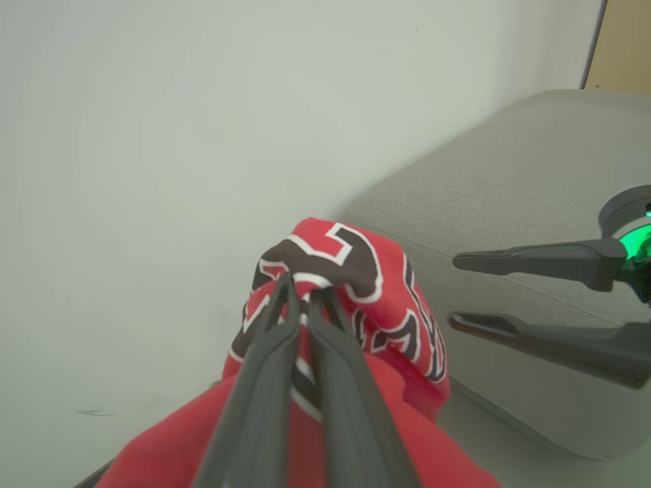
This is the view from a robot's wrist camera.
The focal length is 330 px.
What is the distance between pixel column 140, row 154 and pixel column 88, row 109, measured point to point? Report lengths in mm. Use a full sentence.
The real-world distance between pixel column 140, row 154 and pixel column 88, row 109 is approximately 78 millimetres.

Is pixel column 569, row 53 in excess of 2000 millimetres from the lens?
Nope

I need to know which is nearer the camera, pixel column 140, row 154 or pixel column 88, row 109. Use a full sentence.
Comparing how far pixel column 140, row 154 and pixel column 88, row 109 are from the camera, the nearer is pixel column 88, row 109.

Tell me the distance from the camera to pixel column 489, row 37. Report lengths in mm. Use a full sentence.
The image puts pixel column 489, row 37 at a depth of 888 millimetres.

